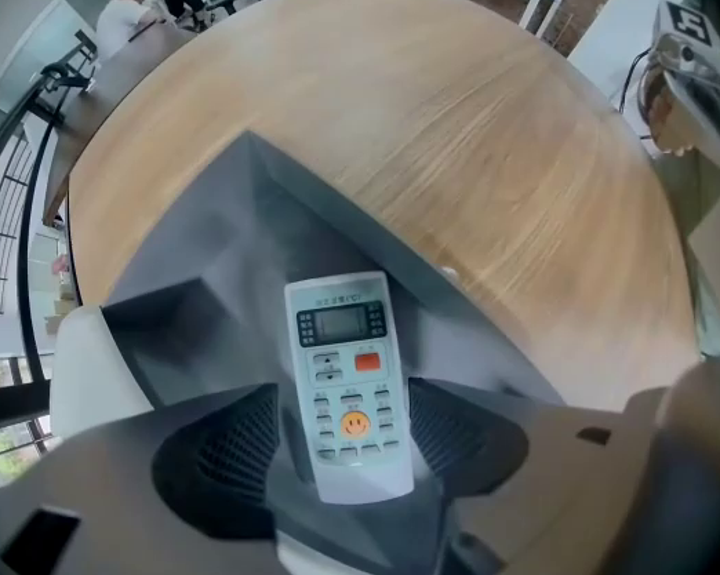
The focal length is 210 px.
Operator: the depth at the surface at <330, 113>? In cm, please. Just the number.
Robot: 14.0
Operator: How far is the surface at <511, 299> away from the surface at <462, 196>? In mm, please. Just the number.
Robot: 80
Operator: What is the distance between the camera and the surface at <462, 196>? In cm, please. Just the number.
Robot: 13.5
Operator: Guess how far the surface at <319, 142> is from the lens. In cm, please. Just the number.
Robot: 13.7
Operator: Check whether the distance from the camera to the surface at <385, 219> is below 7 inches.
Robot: Yes
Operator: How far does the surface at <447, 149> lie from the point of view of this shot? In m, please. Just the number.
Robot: 0.139
